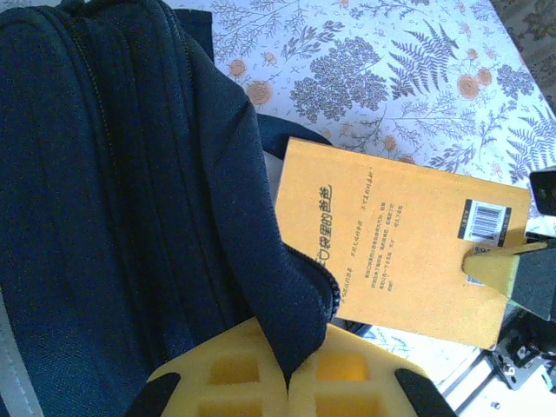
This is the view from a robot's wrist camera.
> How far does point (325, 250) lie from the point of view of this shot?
About 29 centimeters
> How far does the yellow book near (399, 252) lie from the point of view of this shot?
About 29 centimeters
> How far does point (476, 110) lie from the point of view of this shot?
About 51 centimeters
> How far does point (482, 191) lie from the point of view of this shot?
About 28 centimeters
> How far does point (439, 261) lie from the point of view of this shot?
About 29 centimeters
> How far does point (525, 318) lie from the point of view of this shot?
About 47 centimeters
